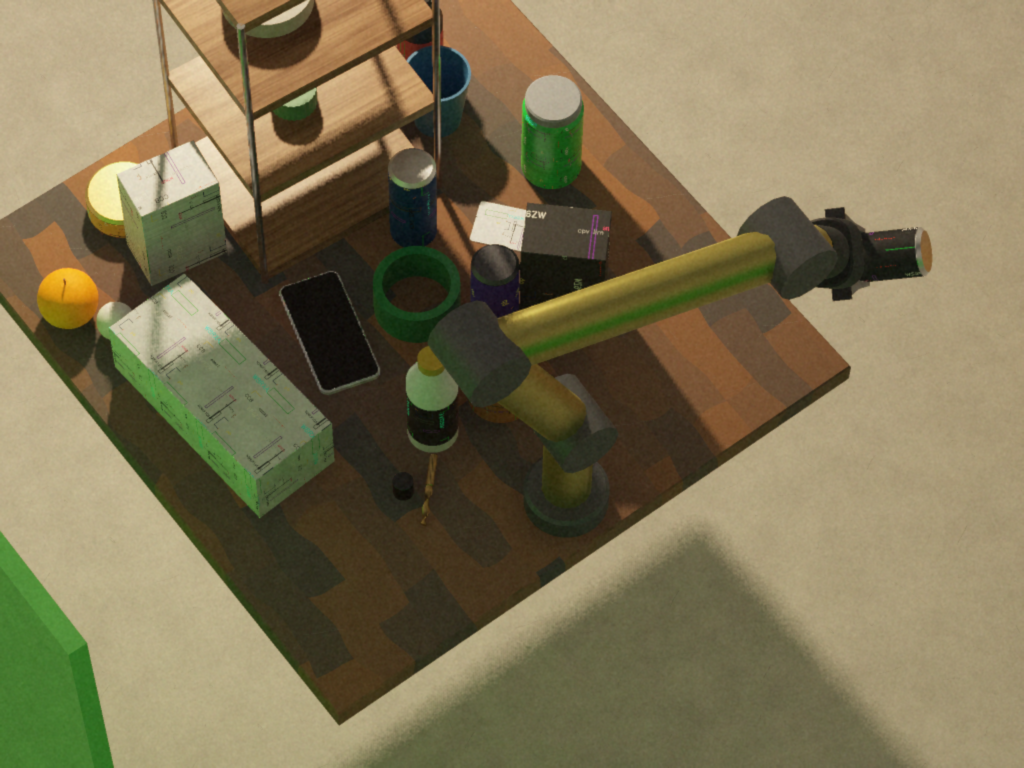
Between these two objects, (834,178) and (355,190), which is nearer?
(355,190)

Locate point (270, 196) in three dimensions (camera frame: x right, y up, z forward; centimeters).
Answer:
(-26.1, 20.2, 384.0)

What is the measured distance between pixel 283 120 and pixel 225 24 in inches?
6.61

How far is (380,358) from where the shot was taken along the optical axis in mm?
3927

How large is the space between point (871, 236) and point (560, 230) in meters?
0.333

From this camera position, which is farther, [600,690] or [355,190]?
[600,690]

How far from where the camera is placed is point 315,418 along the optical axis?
12.437 ft

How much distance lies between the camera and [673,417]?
3894 millimetres

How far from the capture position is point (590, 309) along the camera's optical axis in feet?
11.325

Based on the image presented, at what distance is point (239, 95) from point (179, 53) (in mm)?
1490

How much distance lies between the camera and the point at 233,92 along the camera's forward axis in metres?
3.701

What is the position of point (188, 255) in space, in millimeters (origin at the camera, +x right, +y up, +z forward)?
(-360, 143, 3956)

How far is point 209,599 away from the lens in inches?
186.22

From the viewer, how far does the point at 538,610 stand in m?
4.727

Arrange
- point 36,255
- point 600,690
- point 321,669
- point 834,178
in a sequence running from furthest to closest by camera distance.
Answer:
point 834,178, point 600,690, point 36,255, point 321,669

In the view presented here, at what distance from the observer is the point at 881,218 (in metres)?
5.038

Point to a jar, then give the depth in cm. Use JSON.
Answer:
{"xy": [552, 132], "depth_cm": 393.4}

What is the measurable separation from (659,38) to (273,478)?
1.601 metres
